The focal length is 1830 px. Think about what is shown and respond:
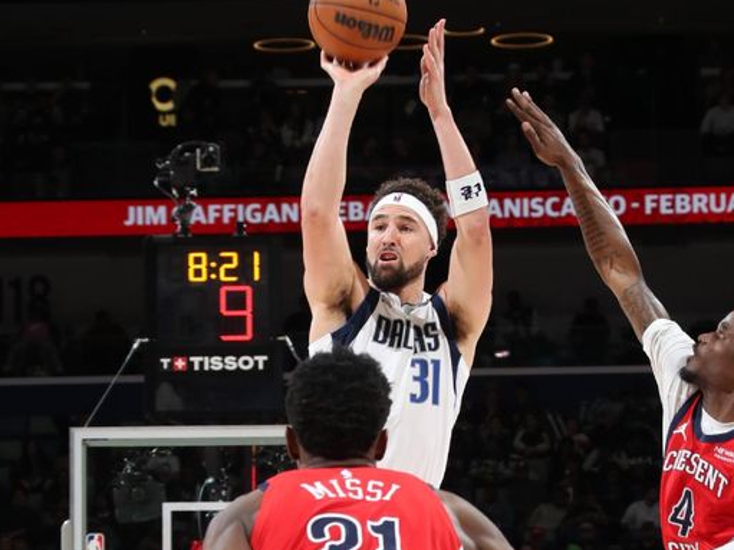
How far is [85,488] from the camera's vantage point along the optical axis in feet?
34.7

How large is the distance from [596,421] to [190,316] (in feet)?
30.4

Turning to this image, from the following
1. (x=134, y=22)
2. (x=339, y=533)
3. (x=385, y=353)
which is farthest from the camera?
(x=134, y=22)

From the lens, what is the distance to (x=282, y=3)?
21.0m

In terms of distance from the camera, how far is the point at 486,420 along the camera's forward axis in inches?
746

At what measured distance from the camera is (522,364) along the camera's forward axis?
1973cm

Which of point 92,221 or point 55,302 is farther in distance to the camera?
point 55,302

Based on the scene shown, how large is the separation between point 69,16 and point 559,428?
7.99m

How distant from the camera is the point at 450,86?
21.3m

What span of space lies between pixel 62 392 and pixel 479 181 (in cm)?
1479

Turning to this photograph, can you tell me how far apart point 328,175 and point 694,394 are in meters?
1.47

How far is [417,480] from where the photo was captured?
382 cm

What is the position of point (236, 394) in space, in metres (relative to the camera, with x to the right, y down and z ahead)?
(-0.76, 0.70, 10.72)

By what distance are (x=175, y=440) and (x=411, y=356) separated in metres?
4.81

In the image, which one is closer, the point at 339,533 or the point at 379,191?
the point at 339,533

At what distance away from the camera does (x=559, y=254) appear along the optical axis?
22729 mm

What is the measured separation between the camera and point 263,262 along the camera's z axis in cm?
1070

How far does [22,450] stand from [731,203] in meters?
8.00

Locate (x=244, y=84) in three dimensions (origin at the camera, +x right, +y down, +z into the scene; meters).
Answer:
(-1.47, -2.31, 22.18)

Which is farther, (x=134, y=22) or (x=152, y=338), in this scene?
(x=134, y=22)

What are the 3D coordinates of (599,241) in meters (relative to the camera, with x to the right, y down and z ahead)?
(0.86, -0.12, 6.71)

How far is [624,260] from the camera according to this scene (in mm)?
6672

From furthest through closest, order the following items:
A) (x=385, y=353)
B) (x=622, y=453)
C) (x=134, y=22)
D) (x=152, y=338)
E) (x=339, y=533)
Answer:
(x=134, y=22) > (x=622, y=453) > (x=152, y=338) > (x=385, y=353) > (x=339, y=533)
